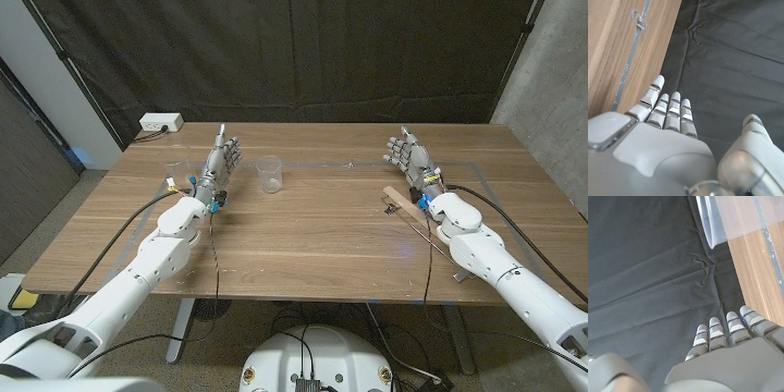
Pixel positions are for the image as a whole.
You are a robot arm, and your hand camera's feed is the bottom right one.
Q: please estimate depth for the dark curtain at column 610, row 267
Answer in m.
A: About 0.604 metres.
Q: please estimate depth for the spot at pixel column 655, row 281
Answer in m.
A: About 0.558 metres.
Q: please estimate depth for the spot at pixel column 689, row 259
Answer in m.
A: About 0.547 metres.
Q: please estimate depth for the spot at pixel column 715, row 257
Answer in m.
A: About 0.529 metres.
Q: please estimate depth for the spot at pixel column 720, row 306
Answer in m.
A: About 0.498 metres.
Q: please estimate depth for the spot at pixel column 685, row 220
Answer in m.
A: About 0.574 metres.
